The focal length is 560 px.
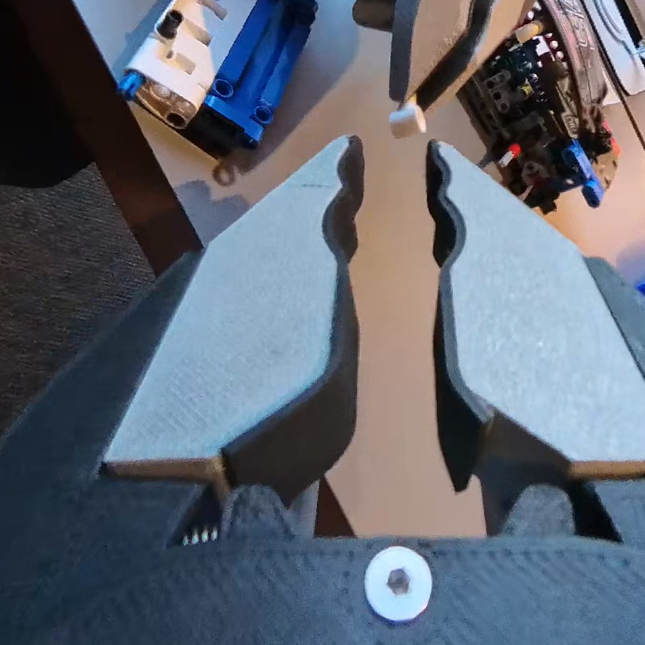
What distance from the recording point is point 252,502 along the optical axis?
66mm

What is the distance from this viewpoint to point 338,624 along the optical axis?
0.054 meters

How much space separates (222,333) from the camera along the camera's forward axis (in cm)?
8.5

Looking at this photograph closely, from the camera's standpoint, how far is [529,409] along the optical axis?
2.78 inches

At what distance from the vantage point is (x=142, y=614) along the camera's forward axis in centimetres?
5.7

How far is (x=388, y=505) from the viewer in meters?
0.213

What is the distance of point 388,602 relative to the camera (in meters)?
0.057

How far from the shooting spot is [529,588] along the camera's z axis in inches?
2.12

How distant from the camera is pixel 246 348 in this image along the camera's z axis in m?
0.082
